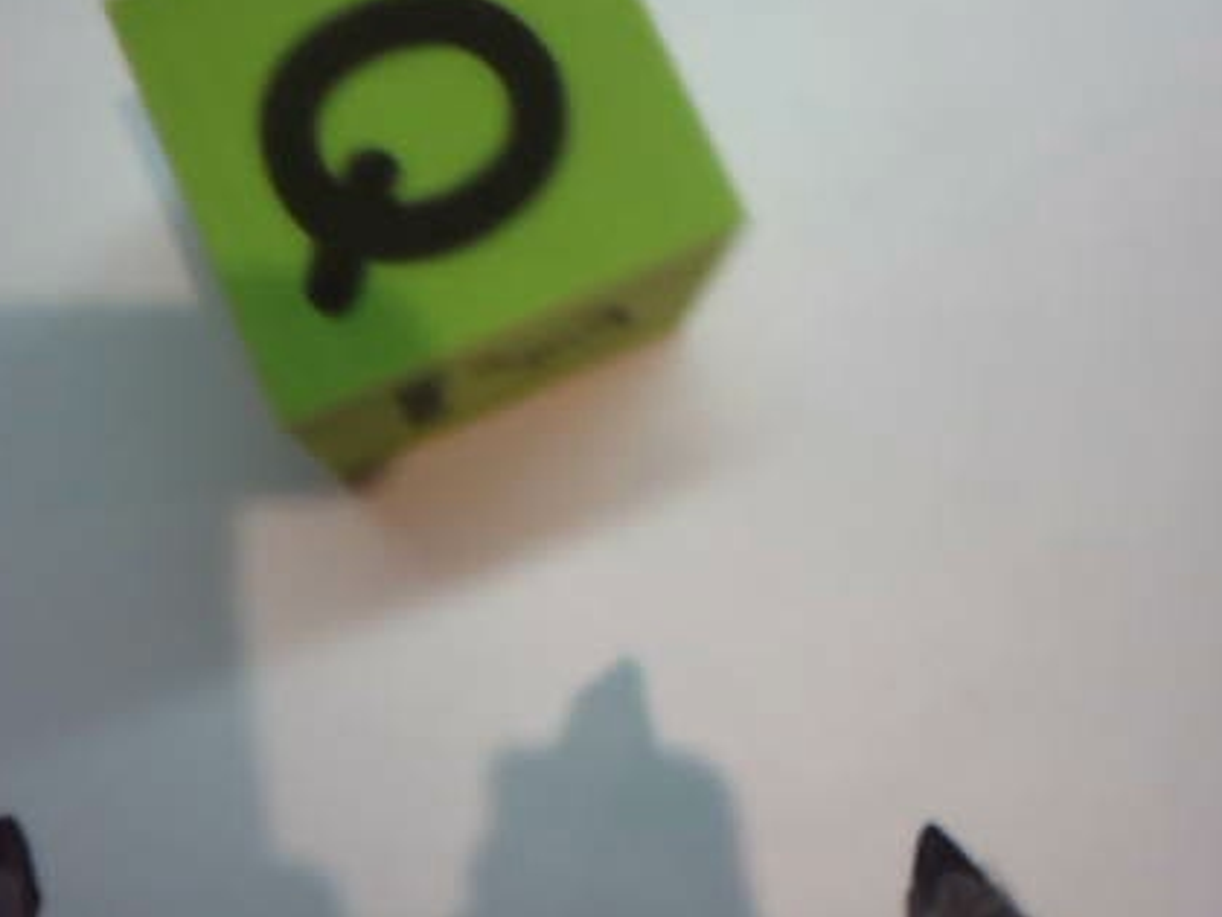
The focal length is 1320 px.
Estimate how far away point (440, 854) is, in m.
0.170
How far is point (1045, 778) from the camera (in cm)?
17.6
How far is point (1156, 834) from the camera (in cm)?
17.6
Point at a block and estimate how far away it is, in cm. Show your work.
Location: (458, 187)
Edge pixels: (206, 247), (665, 47)
Apparent span = √((665 - 206)² + (247 - 47)²) = 501 px
Real span ≈ 5.1 cm
Depth = focal length × real span / apparent span = 1320 × 5.1 / 501 = 13.4 cm
